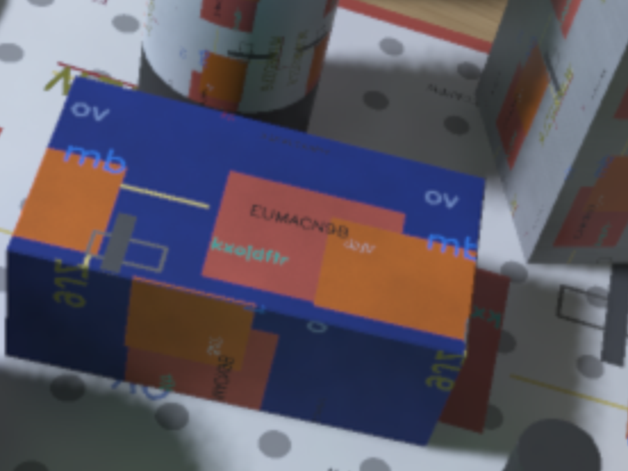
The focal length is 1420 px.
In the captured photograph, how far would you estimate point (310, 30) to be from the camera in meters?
0.575

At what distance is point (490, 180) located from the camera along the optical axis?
2.145ft

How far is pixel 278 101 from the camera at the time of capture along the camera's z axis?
0.598m

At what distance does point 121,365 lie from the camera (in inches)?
21.34

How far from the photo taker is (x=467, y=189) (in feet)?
1.828

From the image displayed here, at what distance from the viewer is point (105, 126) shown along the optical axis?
54.5 cm

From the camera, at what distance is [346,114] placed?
2.180 ft

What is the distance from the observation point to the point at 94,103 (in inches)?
21.71
